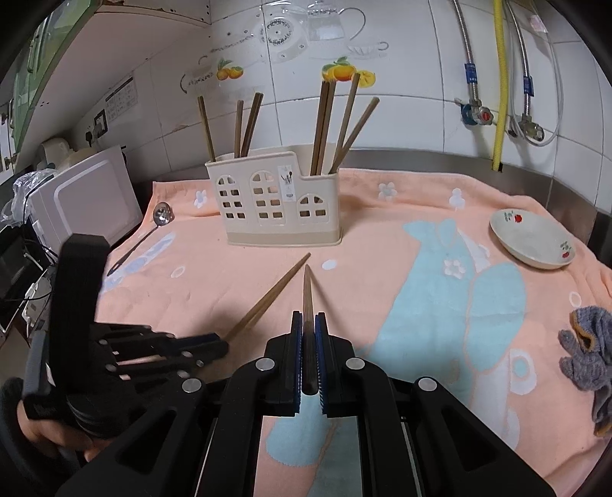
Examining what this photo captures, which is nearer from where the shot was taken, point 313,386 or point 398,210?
point 313,386

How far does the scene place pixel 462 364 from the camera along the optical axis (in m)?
0.164

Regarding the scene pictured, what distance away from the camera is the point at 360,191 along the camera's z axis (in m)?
0.434

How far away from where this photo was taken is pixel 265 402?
0.208 ft

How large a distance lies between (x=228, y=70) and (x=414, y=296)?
21.20 inches

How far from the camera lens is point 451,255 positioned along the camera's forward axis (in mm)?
295

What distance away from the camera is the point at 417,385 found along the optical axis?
6.2 centimetres

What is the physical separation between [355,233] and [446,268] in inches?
6.17

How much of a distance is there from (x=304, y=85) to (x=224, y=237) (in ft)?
1.095

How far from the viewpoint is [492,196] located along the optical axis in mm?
341

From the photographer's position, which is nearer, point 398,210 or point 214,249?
point 214,249

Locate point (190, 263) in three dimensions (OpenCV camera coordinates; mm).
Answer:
(-189, 5, 355)

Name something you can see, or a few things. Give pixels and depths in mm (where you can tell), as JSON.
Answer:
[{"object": "metal ladle", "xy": [163, 213], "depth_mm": 517}, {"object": "microwave", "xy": [80, 199]}, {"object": "cream utensil holder", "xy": [277, 205], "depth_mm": 324}, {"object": "white dish", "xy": [534, 243]}, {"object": "grey cloth", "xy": [589, 356]}]

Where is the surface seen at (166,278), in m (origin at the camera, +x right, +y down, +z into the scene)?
(-0.222, 0.029, 0.329)

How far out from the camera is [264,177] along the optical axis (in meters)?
0.301

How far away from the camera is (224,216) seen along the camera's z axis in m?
0.363

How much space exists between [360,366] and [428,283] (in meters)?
0.223

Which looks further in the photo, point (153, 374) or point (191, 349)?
point (191, 349)
